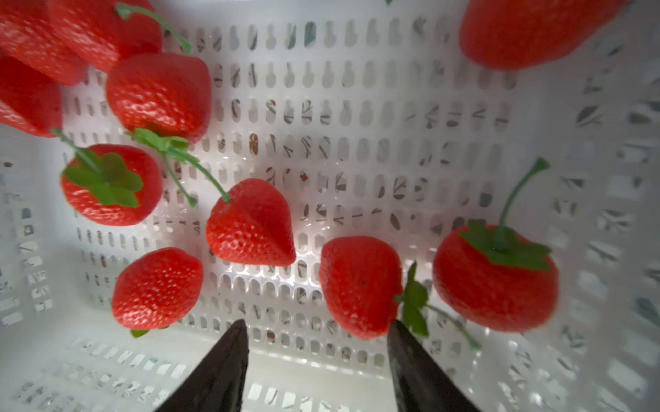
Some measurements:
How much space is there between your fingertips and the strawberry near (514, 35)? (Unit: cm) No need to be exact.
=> 12 centimetres away.
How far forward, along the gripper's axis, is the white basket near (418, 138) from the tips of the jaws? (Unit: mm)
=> Roughly 43 millimetres.
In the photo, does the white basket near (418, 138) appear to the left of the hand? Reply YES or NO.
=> NO
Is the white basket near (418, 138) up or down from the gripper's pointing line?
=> Shift up.
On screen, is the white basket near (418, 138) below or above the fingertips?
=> In the 2D image, the white basket near (418, 138) is above the fingertips.
